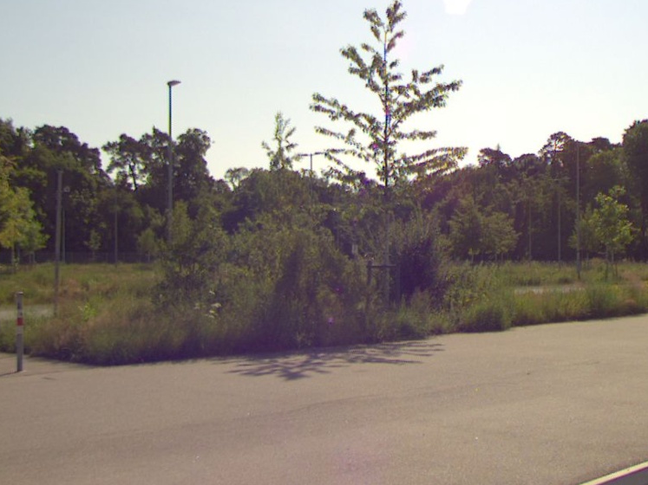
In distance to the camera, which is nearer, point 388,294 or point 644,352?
point 644,352

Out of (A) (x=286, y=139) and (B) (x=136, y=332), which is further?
(A) (x=286, y=139)

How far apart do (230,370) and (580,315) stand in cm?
1117

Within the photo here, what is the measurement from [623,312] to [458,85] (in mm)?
7357

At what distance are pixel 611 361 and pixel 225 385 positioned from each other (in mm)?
5015

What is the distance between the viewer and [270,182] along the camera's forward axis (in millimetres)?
39211

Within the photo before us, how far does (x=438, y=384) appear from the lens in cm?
894

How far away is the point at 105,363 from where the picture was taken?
37.7 feet

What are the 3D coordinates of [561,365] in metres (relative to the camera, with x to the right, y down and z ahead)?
(2.90, 1.45, 10.44)

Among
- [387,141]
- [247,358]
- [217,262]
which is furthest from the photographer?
[387,141]

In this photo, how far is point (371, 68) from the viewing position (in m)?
16.6

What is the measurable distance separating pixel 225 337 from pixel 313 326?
5.60ft

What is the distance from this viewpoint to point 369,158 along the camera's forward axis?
17.1 meters

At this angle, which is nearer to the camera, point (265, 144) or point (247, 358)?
point (247, 358)

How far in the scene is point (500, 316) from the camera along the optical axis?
16830 mm

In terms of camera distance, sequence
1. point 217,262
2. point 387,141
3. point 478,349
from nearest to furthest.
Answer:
point 478,349 → point 217,262 → point 387,141

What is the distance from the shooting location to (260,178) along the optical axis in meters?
38.2

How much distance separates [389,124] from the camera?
17.1 metres

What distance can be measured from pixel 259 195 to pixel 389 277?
22.1m

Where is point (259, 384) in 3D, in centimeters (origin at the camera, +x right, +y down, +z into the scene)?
(-68, 145, 910)

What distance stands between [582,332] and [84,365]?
9021 millimetres

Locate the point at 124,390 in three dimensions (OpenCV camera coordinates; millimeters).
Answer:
(-2073, 1483, 8986)

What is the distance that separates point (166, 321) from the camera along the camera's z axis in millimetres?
12325
